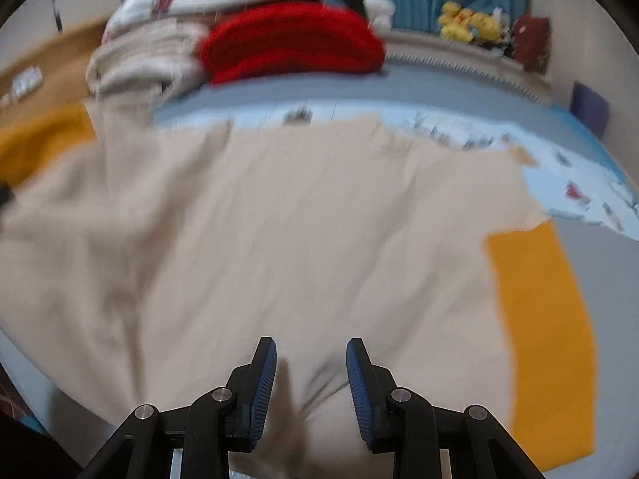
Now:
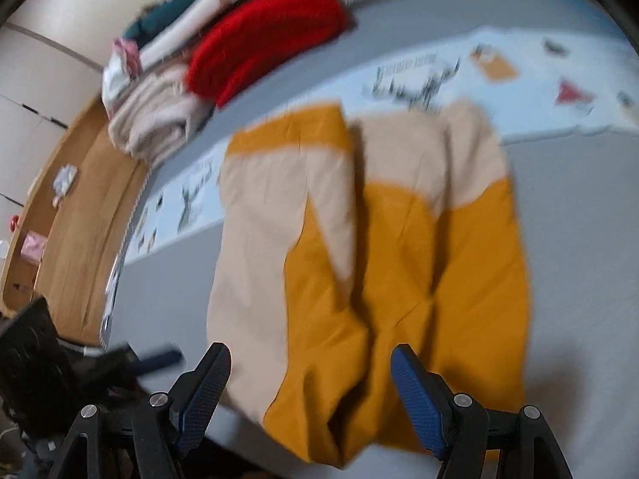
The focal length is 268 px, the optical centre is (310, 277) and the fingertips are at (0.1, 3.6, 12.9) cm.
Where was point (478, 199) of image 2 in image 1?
[532, 230]
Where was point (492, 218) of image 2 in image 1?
[545, 250]
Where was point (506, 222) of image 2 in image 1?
[557, 256]
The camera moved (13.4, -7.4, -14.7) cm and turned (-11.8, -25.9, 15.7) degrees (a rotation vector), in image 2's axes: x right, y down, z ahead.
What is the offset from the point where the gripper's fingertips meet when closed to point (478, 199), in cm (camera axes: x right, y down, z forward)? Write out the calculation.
Same point in image 1: (532, 230)
Lens distortion: too large to triangulate
Depth ~ 22.9 cm
Right of the camera ~ 17.4 cm
Down from the camera ~ -8.1 cm
Offset = (right, down, depth) - fingertips = (17.4, -8.1, 22.9) - (0.1, 3.6, 12.9) = (17.3, -11.7, 10.0) cm
If I closed now, would that point be between the fingertips? no
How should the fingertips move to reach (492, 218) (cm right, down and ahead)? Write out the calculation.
Same point in image 1: (545, 250)
Lens distortion: too large to triangulate
Depth ~ 21.6 cm
Right of the camera ~ 18.0 cm
Down from the camera ~ -5.8 cm
Offset = (right, down, depth) - fingertips = (18.0, -5.8, 21.6) - (0.1, 3.6, 12.9) = (17.9, -9.4, 8.7) cm
If I closed now, would that point be between the fingertips? no
